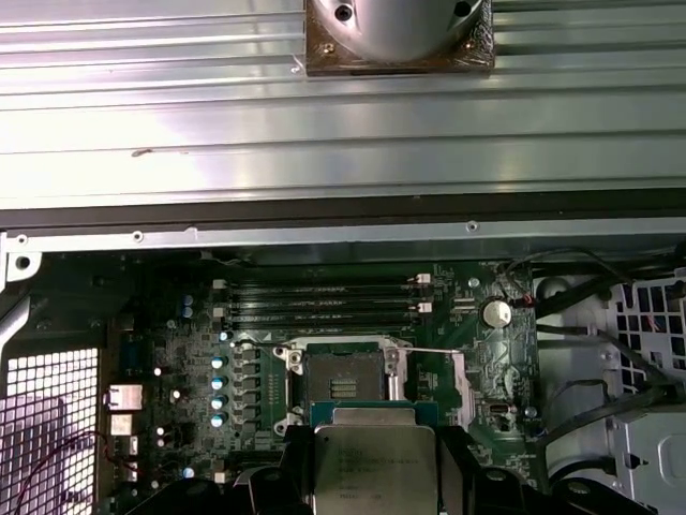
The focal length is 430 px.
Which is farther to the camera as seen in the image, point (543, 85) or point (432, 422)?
point (543, 85)

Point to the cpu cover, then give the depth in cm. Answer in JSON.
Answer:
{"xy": [435, 378], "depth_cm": 30.9}

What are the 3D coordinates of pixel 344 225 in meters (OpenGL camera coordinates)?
(0.001, 0.015, -0.173)

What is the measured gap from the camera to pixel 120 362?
0.304 m

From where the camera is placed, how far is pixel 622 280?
0.994 feet

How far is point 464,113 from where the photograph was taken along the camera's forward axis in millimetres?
355

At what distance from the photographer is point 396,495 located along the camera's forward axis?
13.4 centimetres

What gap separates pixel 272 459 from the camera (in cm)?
30.3

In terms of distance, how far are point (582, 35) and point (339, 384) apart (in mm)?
355

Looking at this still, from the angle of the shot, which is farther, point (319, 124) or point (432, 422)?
point (319, 124)

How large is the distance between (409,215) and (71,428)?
0.242 meters

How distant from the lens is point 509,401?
12.01 inches

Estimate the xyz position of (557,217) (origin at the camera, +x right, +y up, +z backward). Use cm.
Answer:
(8.7, 1.9, -17.0)

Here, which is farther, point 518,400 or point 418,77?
point 418,77

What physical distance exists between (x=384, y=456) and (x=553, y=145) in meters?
0.310

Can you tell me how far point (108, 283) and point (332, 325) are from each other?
0.494 ft

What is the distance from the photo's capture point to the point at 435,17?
320mm

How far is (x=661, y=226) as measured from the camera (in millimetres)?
168
